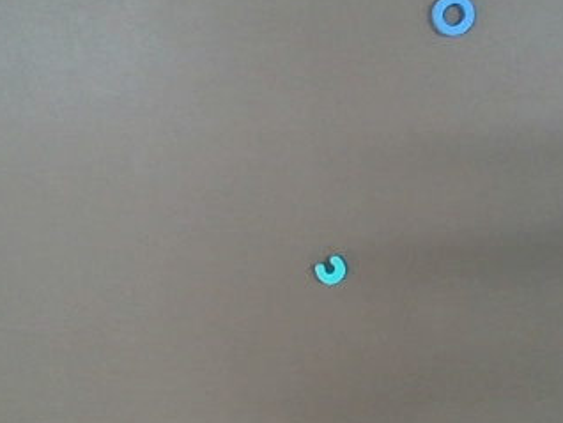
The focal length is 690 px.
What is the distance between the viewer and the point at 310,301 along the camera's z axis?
60.1 centimetres

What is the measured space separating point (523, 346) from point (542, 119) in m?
0.20

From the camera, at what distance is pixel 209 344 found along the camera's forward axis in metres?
0.61

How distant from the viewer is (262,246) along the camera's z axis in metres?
0.59

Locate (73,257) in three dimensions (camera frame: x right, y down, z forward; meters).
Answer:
(-0.178, 0.039, 0.592)

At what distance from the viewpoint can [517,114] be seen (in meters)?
0.57

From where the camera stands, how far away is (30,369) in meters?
0.61

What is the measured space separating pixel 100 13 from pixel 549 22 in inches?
14.49

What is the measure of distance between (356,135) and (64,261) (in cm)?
27.2

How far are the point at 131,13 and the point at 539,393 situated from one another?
0.49 meters

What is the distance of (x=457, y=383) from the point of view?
0.61m

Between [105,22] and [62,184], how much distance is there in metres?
0.14

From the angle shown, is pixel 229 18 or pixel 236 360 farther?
pixel 236 360

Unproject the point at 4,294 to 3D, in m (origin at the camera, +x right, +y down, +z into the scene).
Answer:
(-0.240, 0.072, 0.598)

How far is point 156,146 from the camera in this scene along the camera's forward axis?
57.6 cm

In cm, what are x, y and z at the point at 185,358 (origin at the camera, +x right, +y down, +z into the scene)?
(-8.5, 13.0, 60.9)

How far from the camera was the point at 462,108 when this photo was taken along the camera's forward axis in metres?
0.57

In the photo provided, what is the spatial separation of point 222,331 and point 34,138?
228mm

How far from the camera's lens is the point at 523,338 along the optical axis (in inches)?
23.95
